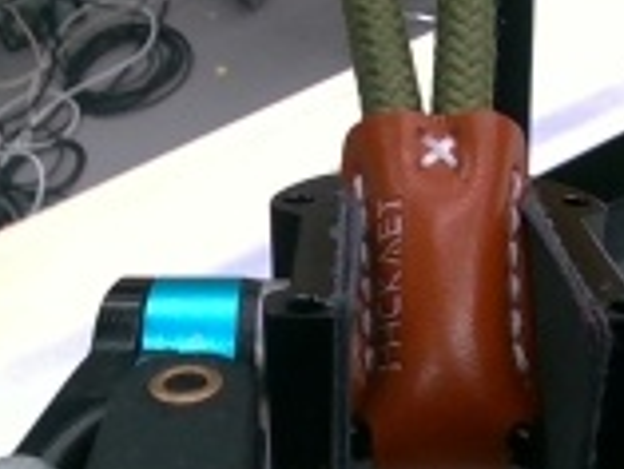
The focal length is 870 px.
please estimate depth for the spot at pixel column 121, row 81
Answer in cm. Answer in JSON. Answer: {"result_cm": 149.7}
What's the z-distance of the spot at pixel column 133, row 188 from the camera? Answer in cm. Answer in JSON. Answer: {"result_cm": 35.9}
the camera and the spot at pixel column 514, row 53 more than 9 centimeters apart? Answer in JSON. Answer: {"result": true}
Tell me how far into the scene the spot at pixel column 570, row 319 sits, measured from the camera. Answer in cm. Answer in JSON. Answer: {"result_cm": 8.0}
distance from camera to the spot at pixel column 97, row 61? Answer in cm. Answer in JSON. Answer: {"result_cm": 153.5}
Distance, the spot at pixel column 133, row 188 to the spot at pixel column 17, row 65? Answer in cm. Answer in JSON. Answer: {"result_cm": 130.2}
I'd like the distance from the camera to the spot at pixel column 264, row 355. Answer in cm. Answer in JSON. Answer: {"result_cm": 7.9}
